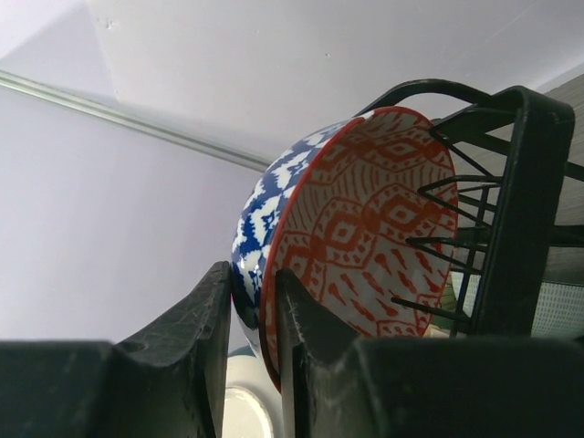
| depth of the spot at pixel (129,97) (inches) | 32 |
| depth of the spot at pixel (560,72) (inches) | 19 |
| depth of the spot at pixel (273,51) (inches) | 22 |
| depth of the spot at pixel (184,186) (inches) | 37 |
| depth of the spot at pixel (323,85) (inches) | 24 |
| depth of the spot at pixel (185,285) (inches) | 37 |
